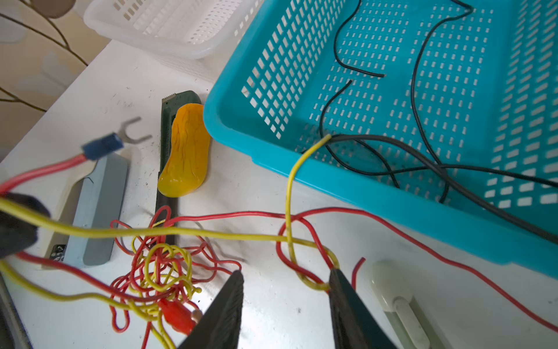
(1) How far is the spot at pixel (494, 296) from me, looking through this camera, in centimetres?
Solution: Approx. 15.9 cm
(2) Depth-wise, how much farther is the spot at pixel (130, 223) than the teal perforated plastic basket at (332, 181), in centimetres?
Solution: Approx. 15.0 cm
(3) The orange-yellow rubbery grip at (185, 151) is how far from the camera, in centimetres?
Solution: Approx. 23.1 cm
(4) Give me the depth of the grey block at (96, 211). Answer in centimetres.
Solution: Approx. 24.4 cm
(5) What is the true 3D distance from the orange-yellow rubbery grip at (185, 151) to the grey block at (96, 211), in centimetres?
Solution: Approx. 13.8 cm
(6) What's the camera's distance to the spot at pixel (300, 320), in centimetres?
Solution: Approx. 18.4 cm
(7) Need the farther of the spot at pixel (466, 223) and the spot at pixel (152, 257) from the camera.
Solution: The spot at pixel (152, 257)
